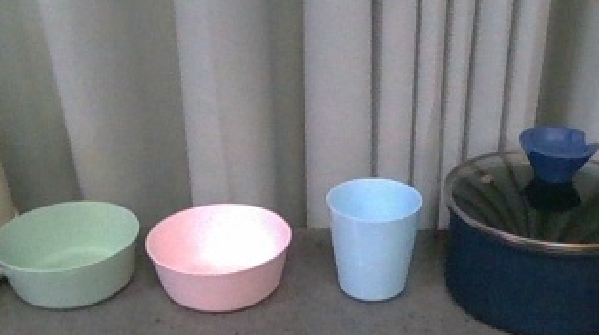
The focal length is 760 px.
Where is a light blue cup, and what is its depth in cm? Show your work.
Pixel: (384, 257)
Opposite edges: (373, 179), (373, 299)
Span in the image = 299 - 179 = 120 px
Real span ≈ 10.2 cm
Distance = focal length · real span / span in the image = 760 · 10.2 / 120 = 64.6 cm
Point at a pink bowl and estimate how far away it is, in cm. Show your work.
Pixel: (220, 254)
Opposite edges: (151, 257), (285, 257)
Span in the image = 285 - 151 = 134 px
Real span ≈ 11.1 cm
Distance = focal length · real span / span in the image = 760 · 11.1 / 134 = 63.0 cm
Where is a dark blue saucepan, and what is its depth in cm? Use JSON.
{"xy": [550, 261], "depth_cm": 53.6}
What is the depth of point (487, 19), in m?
0.616
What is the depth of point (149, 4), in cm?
64.6
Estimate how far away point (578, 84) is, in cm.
67.5
